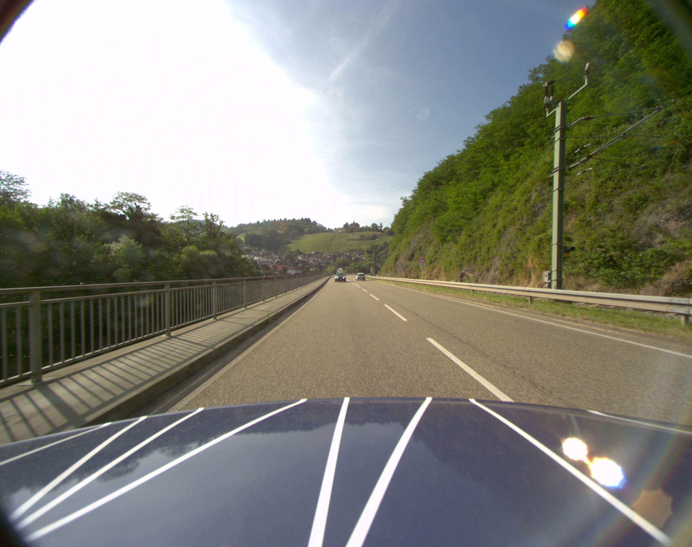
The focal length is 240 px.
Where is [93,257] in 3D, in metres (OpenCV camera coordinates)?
(-30.55, -2.27, 29.29)

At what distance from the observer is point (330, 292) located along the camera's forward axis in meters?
20.9

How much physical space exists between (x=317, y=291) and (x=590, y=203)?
2117cm

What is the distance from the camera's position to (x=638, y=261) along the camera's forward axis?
524 inches

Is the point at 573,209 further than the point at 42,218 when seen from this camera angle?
No

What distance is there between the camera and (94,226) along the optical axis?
82.8ft

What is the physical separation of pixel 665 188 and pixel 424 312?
15.8 meters

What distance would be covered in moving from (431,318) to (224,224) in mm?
75378

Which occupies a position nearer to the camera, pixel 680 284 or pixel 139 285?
pixel 680 284

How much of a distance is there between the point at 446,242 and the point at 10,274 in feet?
152

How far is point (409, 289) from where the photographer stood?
21979 mm

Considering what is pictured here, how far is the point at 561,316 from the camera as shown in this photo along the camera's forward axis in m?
6.98

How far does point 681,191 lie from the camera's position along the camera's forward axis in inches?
489

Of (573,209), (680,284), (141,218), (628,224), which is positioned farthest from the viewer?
(141,218)

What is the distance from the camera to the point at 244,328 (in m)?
6.84

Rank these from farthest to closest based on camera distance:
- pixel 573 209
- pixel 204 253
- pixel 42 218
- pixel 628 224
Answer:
pixel 204 253 → pixel 42 218 → pixel 573 209 → pixel 628 224

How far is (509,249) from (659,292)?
11714mm

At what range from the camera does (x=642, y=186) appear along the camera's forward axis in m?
14.5

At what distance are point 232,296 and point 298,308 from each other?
3923mm

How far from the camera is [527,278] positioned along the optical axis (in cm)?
2037

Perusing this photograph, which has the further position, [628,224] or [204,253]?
[204,253]

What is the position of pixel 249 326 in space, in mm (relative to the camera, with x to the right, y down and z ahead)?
(-2872, 1462, 7113)

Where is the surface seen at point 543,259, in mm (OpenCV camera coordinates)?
(15417, -1312, 19142)
